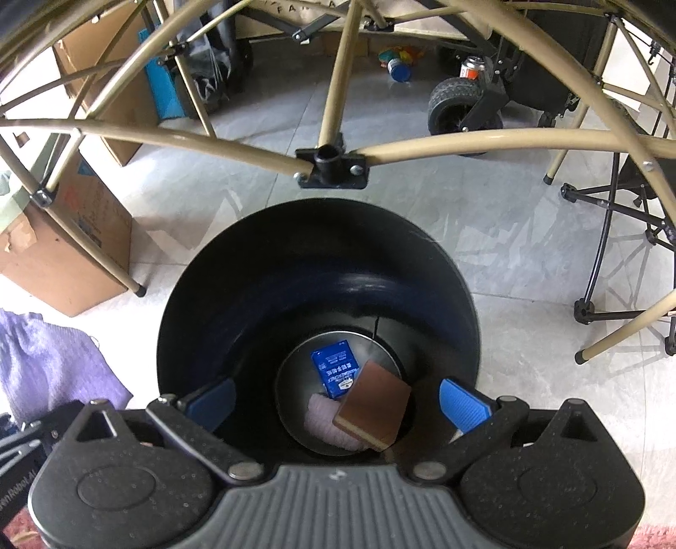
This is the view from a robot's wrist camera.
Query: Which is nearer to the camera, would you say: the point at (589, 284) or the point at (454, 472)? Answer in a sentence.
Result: The point at (454, 472) is nearer the lens.
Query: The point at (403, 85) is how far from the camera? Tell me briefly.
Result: Looks like 77.0 centimetres.
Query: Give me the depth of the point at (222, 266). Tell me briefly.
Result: Looks like 24.3 centimetres.
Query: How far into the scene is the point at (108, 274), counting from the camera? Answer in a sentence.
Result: Its depth is about 48.1 centimetres.
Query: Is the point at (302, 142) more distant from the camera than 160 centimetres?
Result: No
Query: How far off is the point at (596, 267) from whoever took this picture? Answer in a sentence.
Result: That's 42.4 centimetres.
